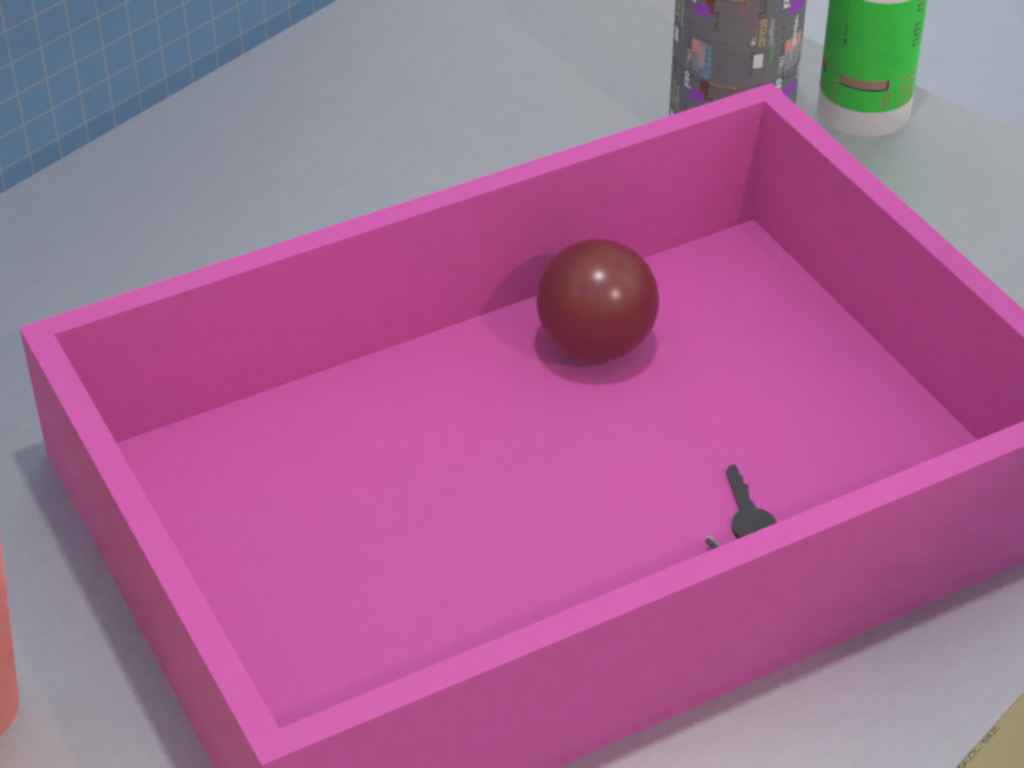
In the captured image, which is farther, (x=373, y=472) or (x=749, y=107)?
(x=749, y=107)

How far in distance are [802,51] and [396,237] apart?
336mm

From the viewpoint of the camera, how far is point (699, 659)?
2.630 ft

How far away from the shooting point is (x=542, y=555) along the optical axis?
87.8 cm

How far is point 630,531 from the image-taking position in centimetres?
88.8

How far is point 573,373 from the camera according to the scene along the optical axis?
962 mm

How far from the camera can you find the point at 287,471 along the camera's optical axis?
915 millimetres

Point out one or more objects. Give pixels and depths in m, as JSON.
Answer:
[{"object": "ball", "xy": [597, 300], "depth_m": 0.929}]

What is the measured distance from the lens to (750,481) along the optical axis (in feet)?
2.984

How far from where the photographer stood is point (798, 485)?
908 millimetres

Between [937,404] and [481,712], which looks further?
[937,404]

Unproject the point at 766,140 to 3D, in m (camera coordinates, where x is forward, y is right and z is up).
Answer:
(1.009, 0.124, 0.118)

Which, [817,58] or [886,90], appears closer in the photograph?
[886,90]

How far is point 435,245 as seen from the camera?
950 mm

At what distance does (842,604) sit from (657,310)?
18.4 centimetres

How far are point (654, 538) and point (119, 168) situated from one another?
1.242 ft

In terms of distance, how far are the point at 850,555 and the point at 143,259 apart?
0.406 m

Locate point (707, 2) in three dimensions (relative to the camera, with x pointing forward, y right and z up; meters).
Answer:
(1.024, 0.096, 0.188)
